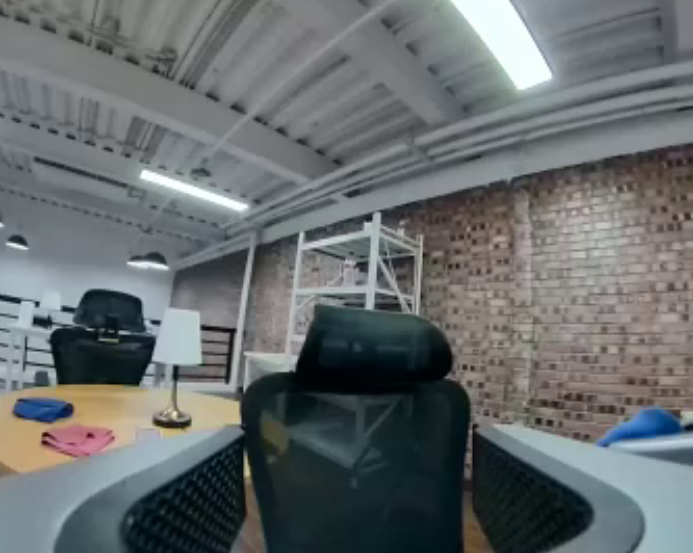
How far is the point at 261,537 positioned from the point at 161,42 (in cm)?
320.9

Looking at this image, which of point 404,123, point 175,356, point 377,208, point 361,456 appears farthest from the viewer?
point 377,208

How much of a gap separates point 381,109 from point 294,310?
6.332ft

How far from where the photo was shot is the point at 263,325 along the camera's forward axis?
439.5cm

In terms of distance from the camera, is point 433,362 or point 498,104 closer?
point 433,362

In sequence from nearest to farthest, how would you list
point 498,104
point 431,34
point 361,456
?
point 361,456 < point 431,34 < point 498,104

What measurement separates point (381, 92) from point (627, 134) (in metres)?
1.826

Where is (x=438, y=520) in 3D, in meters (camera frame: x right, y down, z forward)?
(0.187, 0.513, 0.539)

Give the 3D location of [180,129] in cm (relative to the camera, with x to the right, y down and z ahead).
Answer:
(-142.7, -125.0, 237.2)

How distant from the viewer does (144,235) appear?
4877mm

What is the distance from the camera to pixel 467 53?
1.760 metres

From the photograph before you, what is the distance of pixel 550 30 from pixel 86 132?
449.8cm

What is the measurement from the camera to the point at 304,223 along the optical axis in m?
4.076

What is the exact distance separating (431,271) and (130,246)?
4857 millimetres

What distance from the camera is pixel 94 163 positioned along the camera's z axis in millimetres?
3171

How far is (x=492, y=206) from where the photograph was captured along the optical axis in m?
2.256

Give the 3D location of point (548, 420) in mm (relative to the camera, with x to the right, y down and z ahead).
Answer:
(1271, 921, 1658)

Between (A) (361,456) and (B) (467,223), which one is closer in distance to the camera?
(A) (361,456)

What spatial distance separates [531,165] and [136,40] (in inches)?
122.41

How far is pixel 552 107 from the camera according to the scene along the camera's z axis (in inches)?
65.26

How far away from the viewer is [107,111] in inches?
100.23

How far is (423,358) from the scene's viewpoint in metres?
0.645

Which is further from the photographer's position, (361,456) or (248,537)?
(248,537)
